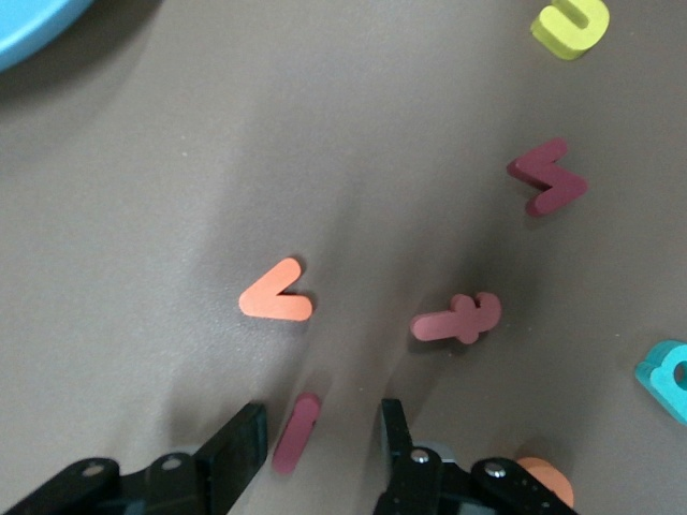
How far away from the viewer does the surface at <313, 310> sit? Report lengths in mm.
about 155 millimeters
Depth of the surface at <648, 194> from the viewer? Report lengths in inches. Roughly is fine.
about 7 inches
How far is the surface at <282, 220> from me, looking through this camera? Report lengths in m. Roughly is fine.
about 0.16 meters
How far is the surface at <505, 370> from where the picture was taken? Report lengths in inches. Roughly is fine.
about 6 inches
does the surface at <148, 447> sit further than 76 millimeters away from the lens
yes
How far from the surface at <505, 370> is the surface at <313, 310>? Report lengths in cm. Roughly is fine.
about 8 centimeters
